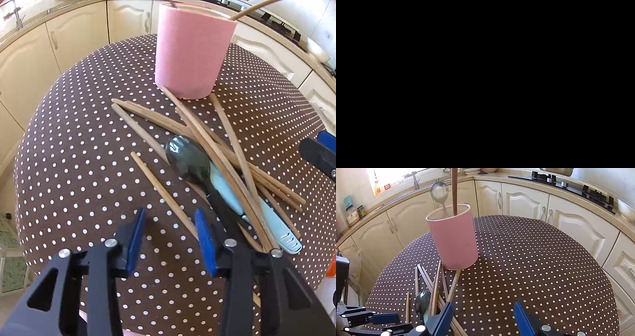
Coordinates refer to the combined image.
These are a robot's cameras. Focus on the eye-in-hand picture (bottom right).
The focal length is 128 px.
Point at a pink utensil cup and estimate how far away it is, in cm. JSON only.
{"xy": [453, 239], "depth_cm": 20.0}
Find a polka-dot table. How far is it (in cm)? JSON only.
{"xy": [534, 268], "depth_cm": 23.3}
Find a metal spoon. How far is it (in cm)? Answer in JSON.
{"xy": [439, 192], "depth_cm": 20.1}
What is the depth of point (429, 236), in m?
0.359
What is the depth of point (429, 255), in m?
0.293
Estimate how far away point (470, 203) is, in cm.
115.6
